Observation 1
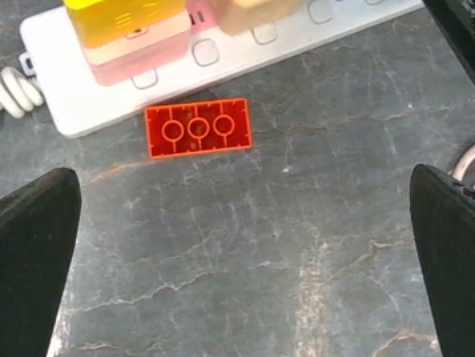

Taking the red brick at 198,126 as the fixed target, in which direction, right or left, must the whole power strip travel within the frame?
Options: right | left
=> right
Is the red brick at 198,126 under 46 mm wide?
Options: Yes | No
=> Yes
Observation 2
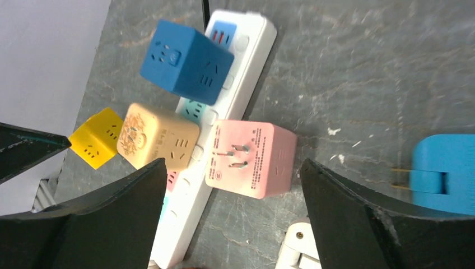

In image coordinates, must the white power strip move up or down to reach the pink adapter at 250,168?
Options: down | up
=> down
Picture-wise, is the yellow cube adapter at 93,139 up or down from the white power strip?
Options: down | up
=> down
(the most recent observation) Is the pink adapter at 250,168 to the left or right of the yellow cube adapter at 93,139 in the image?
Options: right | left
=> right
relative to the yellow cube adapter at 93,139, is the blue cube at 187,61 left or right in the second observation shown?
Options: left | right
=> right
